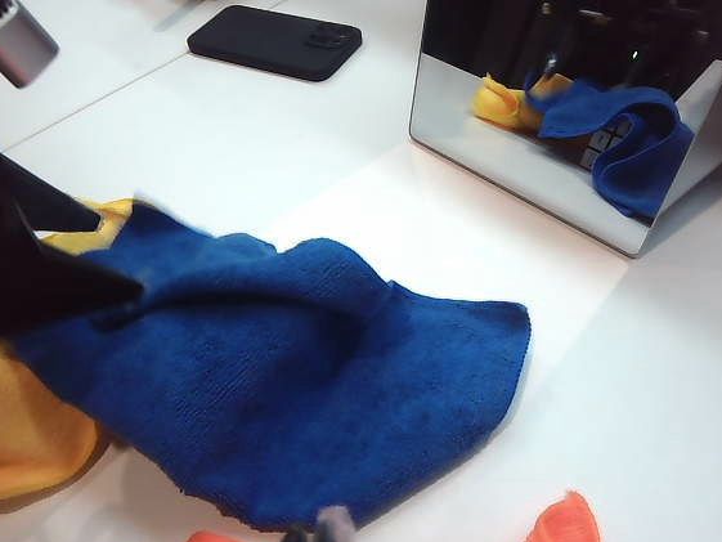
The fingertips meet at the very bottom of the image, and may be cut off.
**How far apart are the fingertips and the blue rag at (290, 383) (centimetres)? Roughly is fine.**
roughly 20 centimetres

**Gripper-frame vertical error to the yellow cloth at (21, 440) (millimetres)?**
down by 133 millimetres

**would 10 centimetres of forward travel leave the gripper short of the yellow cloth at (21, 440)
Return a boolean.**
true

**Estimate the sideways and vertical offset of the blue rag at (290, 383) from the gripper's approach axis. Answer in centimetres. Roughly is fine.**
left by 3 centimetres; down by 10 centimetres

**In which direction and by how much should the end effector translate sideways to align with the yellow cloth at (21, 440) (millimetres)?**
left by 170 millimetres

